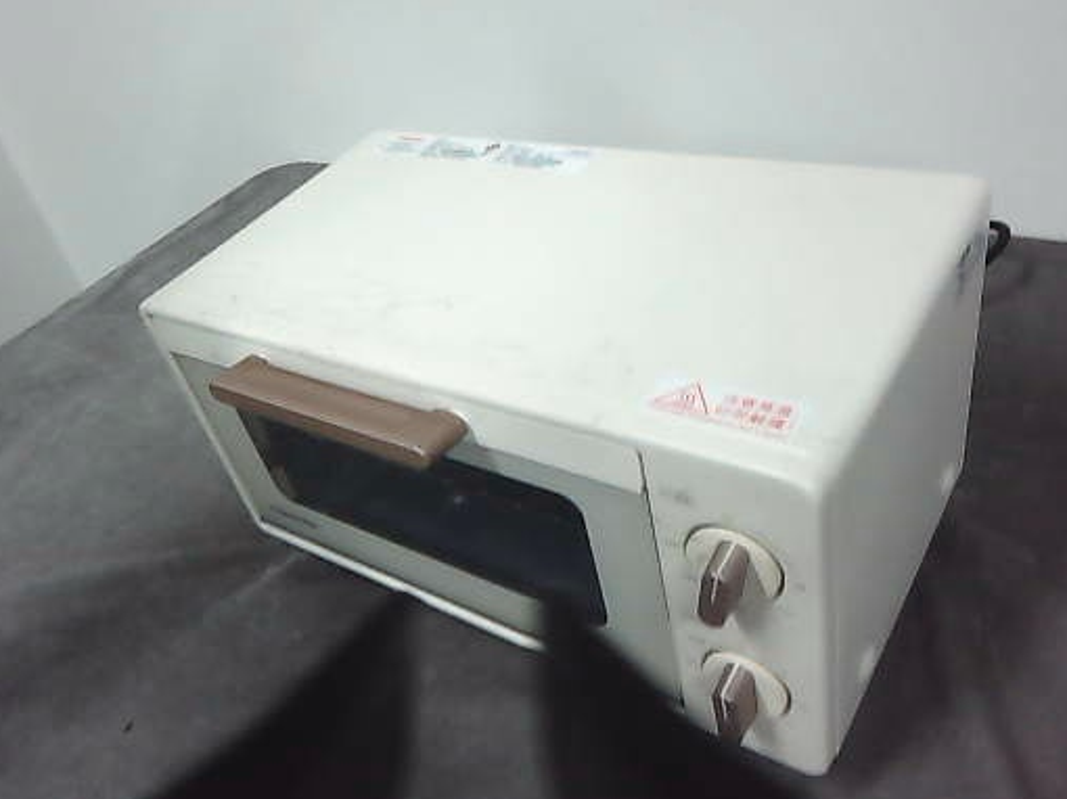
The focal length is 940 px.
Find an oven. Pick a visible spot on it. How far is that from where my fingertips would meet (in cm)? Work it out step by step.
Where the fingertips would meet: at (478, 618), depth: about 12.3 cm
Oven: at (622, 310), depth: about 39.3 cm
Forward = object depth - fingertip depth = 39.3 - 12.3 = 27.0 cm
Right of the fingertips: about 6.2 cm
Down from the fingertips: about -6.4 cm
Distance = sqrt(forward^2 + right^2 + down^2) = sqrt(27.0^2 + 6.2^2 + (-6.4)^2) = 28.4 cm
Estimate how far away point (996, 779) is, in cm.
41.0
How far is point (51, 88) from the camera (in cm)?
123.2
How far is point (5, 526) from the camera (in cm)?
70.4
